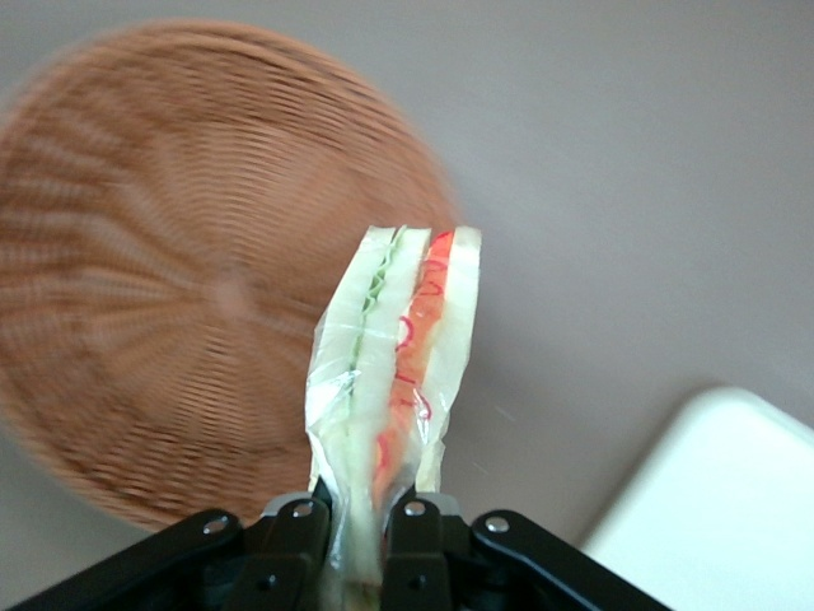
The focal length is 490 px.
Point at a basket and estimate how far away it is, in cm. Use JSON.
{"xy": [167, 281], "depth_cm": 31.8}
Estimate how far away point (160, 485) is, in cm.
31.0
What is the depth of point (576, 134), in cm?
30.5
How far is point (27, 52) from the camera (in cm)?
31.1
